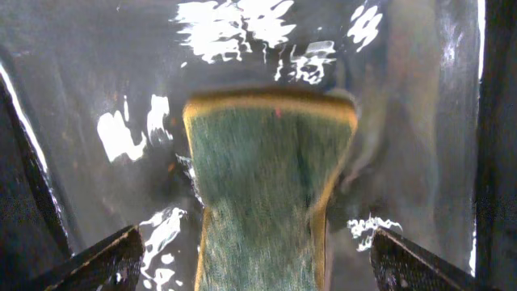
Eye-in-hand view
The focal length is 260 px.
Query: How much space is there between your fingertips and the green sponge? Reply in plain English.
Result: Approximately 3.9 centimeters.
